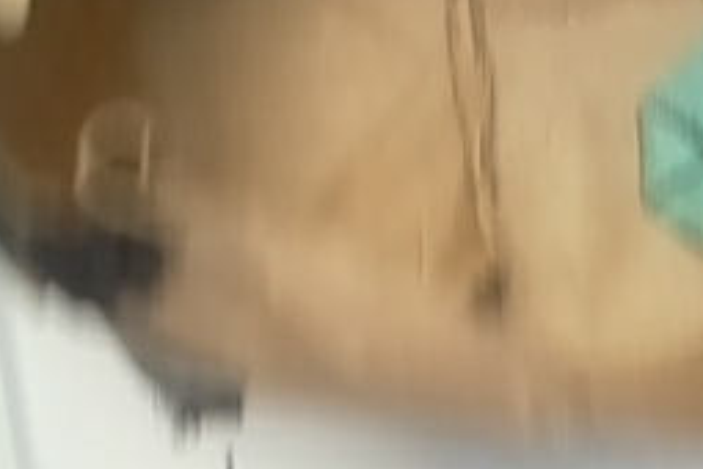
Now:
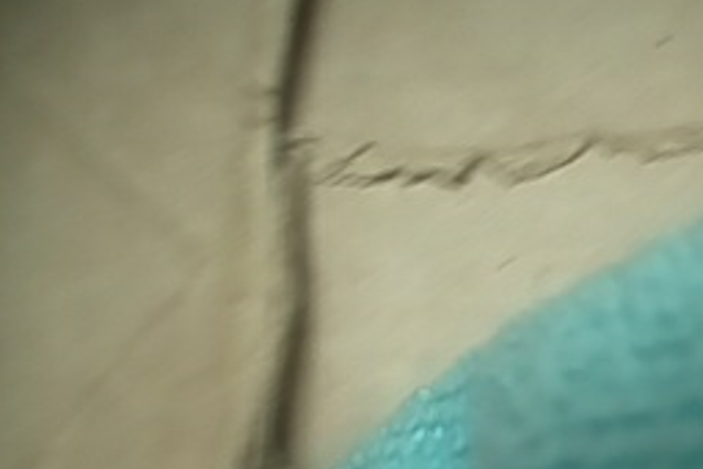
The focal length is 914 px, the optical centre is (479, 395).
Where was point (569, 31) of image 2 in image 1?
out of view
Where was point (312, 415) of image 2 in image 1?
[501, 137]
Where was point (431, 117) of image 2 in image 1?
out of view
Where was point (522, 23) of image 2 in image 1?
out of view
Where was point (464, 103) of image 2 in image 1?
out of view
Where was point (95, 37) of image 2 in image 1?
out of view
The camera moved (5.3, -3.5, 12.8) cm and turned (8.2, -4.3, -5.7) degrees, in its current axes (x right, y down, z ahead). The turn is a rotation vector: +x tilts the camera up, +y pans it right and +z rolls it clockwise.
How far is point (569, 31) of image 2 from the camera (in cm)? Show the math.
Same point in image 1: out of view, so can't triangulate
Depth: about 12.8 cm
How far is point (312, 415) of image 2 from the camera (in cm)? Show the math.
Same point in image 1: (501, 137)
Lens distortion: small
Corrected for the turn = (501, 137) rotated by (-8.2, 4.3, 5.7) degrees = (587, 279)
Parallax in x = 587 - 312 = 275 px
Pixels from centre = 587 - 479 = 108 px
Depth = (focal length * move right - pixels from centre * move ahead) / parallax = (914 * 5.3 - 108 * 12.8) / 275 = (4844.2 - 1382.4) / 275 = 3461.8 / 275 = 12.6 cm
